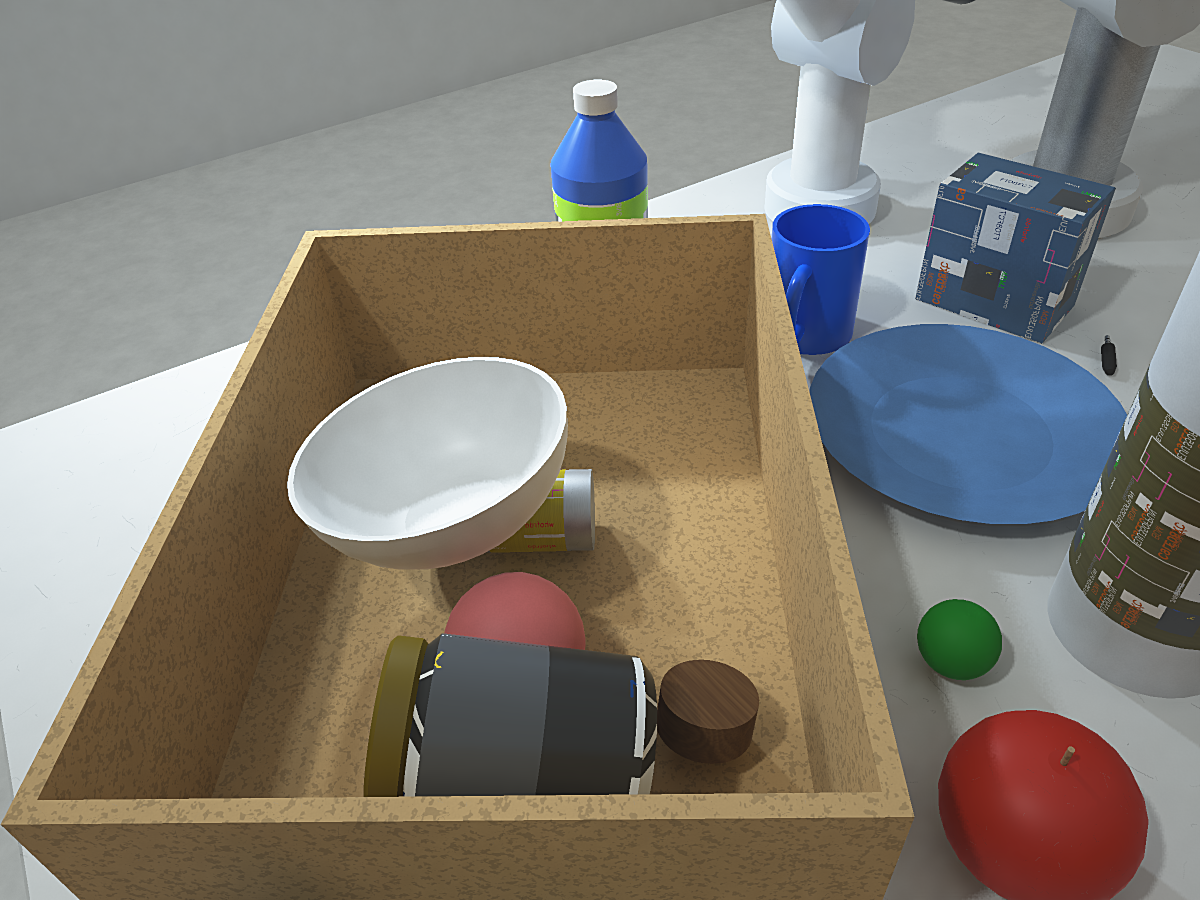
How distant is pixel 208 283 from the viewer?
2.213 meters

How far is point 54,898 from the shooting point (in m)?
0.404

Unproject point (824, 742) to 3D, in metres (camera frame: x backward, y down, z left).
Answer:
(-0.392, 0.126, -0.096)

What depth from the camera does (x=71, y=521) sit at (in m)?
0.581

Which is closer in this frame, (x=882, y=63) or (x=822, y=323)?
(x=822, y=323)

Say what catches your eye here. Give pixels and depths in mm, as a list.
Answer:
- ball (959, 639): 440 mm
- cylinder (707, 711): 411 mm

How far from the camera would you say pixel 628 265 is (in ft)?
1.982

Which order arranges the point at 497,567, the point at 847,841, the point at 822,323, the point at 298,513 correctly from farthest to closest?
1. the point at 822,323
2. the point at 497,567
3. the point at 298,513
4. the point at 847,841

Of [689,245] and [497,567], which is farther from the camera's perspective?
[689,245]

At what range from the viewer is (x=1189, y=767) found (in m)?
0.423

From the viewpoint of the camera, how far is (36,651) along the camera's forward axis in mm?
506

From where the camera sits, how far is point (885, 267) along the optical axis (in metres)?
0.755

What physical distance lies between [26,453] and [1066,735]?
0.652 meters

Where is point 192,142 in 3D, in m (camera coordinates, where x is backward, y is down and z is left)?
(-2.685, -0.904, 1.199)

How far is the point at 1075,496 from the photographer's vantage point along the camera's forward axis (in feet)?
1.744

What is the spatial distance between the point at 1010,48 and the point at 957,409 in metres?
3.049

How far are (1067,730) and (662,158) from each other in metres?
2.426

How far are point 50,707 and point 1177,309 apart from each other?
22.30 inches
